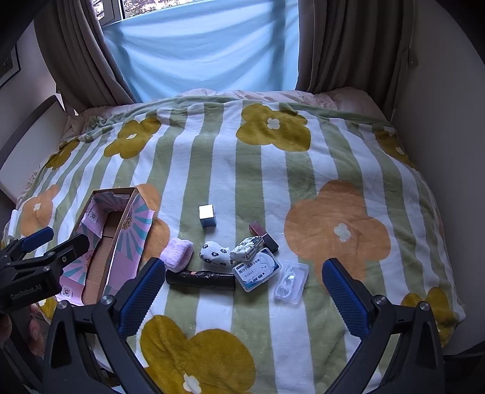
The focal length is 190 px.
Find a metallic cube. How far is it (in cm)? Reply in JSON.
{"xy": [207, 215], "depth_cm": 39.8}
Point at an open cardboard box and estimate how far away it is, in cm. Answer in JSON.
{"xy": [103, 242], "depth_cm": 38.9}
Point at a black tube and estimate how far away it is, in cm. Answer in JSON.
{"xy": [201, 279], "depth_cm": 33.1}
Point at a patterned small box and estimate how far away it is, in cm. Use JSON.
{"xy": [247, 248], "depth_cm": 34.0}
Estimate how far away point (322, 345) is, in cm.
23.5
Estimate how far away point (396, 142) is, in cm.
51.2
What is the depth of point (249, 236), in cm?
40.0
